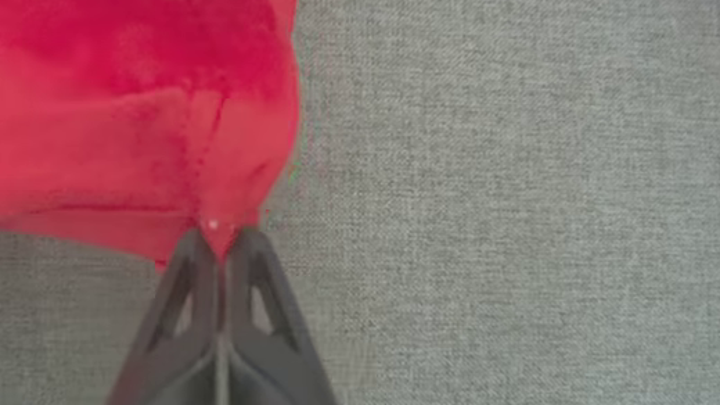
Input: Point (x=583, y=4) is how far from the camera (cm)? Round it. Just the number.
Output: 18
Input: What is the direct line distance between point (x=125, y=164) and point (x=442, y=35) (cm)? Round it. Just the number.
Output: 8
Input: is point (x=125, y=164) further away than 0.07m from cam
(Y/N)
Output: Y
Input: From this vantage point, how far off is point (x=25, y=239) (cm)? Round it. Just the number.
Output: 14
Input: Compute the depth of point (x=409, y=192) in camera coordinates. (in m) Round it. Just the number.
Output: 0.16
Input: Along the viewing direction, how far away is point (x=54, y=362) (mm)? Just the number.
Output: 140
